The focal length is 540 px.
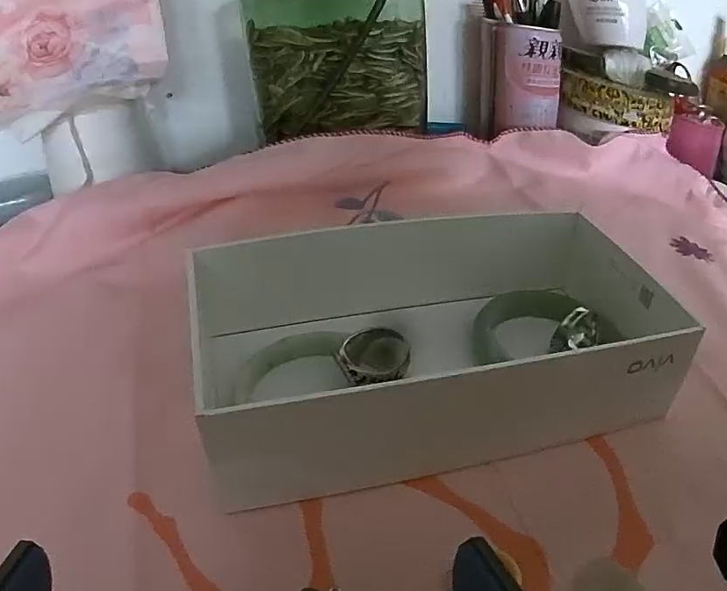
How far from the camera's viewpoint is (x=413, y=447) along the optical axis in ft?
0.538

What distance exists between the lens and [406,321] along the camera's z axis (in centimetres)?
24.3

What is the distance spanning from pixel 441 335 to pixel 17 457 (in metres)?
0.184

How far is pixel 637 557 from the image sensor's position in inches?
5.87

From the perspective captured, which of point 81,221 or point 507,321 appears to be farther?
point 81,221

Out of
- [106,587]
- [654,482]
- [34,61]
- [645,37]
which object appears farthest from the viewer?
[645,37]

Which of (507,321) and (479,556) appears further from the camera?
(507,321)

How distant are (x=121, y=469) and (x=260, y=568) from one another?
6.5cm

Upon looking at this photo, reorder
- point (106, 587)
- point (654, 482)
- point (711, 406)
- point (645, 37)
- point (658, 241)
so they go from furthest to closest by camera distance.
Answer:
point (645, 37), point (658, 241), point (711, 406), point (654, 482), point (106, 587)

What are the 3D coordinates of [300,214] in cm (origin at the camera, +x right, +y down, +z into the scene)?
(-3.5, -4.8, 31.3)

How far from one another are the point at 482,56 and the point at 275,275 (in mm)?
294

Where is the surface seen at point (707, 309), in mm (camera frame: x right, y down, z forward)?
(200, -3, 267)

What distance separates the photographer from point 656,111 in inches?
14.69

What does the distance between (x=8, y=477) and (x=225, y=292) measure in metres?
0.116

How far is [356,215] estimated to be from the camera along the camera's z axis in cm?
32.8

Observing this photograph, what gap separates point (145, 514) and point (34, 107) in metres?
0.238

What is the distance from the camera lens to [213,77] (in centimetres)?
38.4

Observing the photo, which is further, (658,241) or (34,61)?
(658,241)

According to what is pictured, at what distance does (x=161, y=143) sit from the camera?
0.397m

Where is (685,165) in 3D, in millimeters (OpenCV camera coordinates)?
(282, -124, 402)

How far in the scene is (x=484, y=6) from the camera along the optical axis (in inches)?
14.96

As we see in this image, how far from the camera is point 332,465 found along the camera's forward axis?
15.8 cm

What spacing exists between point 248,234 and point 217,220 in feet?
0.064
